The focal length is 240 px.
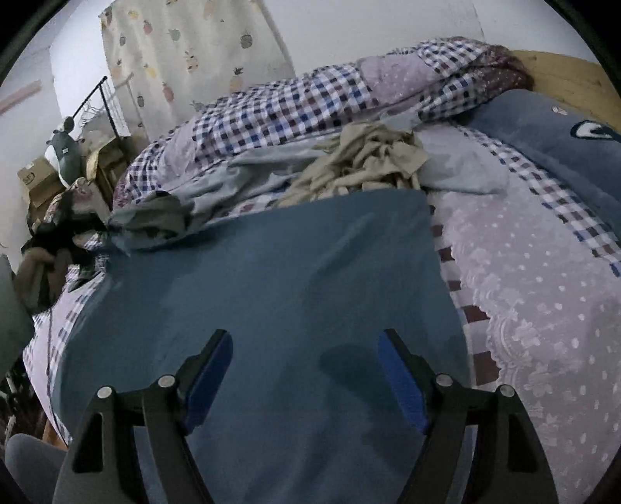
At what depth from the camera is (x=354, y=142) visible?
32.6 centimetres

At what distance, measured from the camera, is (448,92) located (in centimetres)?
49.1

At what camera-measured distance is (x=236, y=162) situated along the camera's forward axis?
1.344ft

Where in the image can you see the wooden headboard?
(563, 78)

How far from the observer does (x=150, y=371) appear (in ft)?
0.594

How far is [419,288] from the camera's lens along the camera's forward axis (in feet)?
0.588

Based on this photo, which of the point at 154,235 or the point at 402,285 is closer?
the point at 402,285

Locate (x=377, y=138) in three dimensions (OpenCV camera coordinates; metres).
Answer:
(0.112, -0.206, 0.327)

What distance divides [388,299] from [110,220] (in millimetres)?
534

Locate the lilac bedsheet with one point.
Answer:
(536, 279)

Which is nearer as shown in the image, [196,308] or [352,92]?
[196,308]

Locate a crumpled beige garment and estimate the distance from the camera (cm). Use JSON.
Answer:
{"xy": [369, 159], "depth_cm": 32.5}

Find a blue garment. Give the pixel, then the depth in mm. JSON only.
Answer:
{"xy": [280, 295], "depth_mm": 200}

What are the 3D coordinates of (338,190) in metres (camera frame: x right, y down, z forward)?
(0.043, -0.108, 0.314)

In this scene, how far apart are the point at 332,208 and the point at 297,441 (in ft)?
0.784

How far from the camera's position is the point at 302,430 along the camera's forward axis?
11.5 cm

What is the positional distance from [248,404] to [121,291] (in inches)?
11.84

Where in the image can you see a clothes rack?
(106, 106)

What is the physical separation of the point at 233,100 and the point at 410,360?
1033 millimetres

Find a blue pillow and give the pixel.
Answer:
(551, 140)

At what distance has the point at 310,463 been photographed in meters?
0.100

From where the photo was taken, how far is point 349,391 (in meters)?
0.127

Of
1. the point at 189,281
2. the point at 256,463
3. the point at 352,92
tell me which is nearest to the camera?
the point at 256,463
